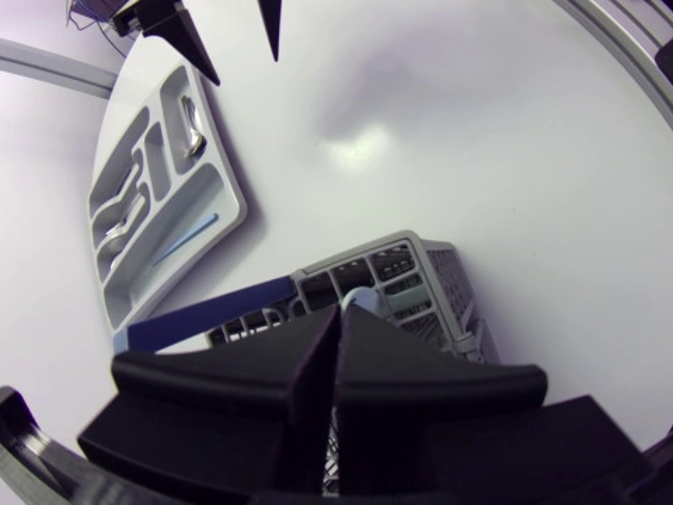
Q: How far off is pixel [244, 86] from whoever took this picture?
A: 33.4 centimeters
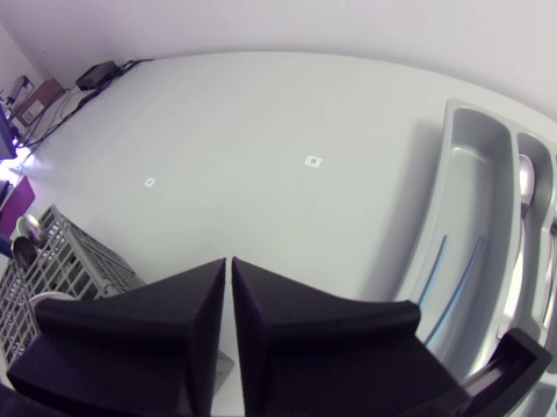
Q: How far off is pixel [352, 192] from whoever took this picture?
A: 26.9 centimeters
